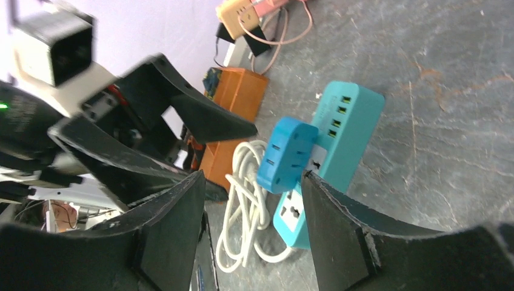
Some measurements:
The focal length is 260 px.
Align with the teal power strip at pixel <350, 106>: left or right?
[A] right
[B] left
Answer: [A] right
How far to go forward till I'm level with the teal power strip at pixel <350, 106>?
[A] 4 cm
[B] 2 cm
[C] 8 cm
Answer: [C] 8 cm
